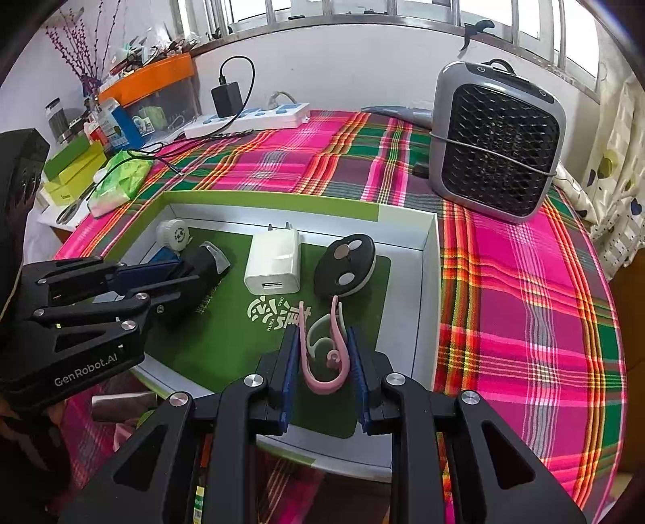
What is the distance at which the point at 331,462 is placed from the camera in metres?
0.089

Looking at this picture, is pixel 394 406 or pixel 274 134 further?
pixel 274 134

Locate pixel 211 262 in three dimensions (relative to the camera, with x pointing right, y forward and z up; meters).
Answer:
(-0.073, 0.153, 0.006)

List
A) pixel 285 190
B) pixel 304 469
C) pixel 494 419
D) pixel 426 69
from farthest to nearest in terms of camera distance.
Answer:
pixel 426 69 > pixel 285 190 > pixel 304 469 > pixel 494 419

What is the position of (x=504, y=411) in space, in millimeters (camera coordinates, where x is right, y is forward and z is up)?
(103, 93, -79)

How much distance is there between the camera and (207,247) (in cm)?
15.7

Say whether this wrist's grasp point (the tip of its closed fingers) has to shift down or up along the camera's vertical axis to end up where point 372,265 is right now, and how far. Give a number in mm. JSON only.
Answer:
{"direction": "up", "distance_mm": 39}

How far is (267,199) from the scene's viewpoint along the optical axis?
172mm

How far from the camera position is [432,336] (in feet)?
0.328

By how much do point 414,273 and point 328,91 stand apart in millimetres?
522

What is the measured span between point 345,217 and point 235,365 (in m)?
0.117

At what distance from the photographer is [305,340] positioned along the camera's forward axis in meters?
0.120

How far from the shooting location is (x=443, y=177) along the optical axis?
180 mm

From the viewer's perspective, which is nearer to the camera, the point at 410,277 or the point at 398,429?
the point at 398,429

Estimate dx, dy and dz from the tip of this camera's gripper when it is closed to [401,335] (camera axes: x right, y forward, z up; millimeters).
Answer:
(44, 2, 0)

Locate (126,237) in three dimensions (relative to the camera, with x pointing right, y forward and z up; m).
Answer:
(-0.170, 0.167, 0.029)

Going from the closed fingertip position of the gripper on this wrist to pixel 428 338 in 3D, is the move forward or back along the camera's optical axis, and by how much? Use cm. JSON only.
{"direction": "back", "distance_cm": 2.2}

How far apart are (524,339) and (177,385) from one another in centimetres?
22.1

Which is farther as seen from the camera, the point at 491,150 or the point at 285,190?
the point at 285,190

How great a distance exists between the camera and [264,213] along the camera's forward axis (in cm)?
18.4

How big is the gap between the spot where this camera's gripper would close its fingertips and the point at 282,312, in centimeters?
3.2

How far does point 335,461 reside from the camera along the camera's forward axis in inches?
3.53

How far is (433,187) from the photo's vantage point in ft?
0.661

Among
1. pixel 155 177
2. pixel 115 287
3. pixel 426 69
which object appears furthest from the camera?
pixel 426 69

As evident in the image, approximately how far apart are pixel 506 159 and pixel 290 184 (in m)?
0.200

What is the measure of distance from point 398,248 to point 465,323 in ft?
0.227

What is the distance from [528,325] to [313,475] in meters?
0.160
